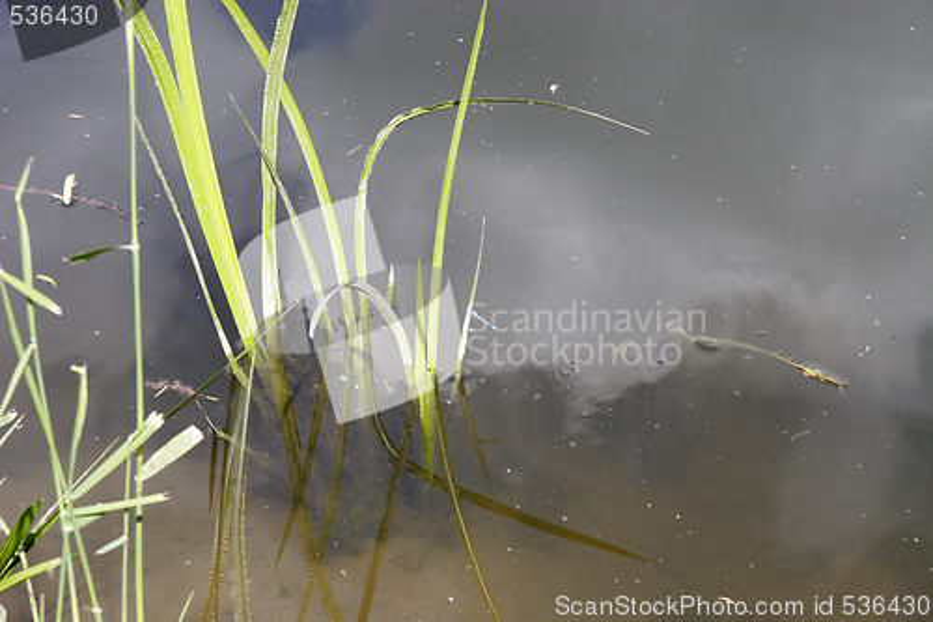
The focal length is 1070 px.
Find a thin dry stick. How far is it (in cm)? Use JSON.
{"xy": [762, 352], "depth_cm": 86.6}
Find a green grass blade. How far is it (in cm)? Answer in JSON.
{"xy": [193, 258], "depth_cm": 79.9}
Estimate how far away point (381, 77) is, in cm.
100.3
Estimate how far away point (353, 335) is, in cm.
88.3
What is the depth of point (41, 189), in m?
0.951
